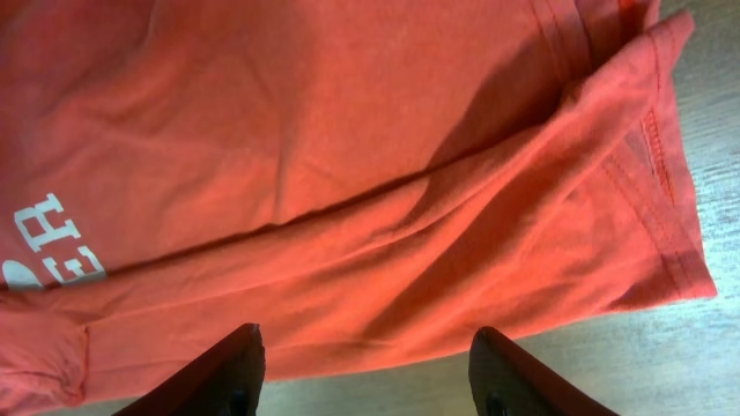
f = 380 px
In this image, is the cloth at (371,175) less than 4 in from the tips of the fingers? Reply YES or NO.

NO

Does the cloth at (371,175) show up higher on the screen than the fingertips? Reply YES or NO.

YES

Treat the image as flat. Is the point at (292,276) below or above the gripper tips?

above

